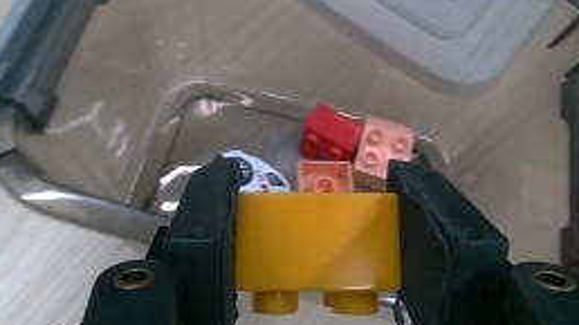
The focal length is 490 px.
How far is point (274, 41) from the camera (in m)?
0.30
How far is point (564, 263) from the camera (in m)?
0.19
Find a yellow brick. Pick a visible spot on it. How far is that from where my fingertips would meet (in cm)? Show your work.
Where the fingertips would meet: at (312, 209), depth ≈ 11.4 cm
Yellow brick: at (317, 240), depth ≈ 9.6 cm
Ahead = object depth − fingertip depth = 9.6 − 11.4 = -1.8 cm
Right of the fingertips ≈ -0.1 cm
Down from the fingertips ≈ 0.5 cm
Total distance = √(ahead² + right² + down²) = √((-1.8)² + (-0.1)² + 0.5²) = 1.9 cm
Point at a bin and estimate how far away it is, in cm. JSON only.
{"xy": [77, 202], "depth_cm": 16.4}
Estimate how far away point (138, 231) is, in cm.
16.3
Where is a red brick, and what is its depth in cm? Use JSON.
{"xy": [331, 131], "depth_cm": 29.3}
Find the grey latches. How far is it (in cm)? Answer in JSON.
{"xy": [16, 32], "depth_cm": 20.4}
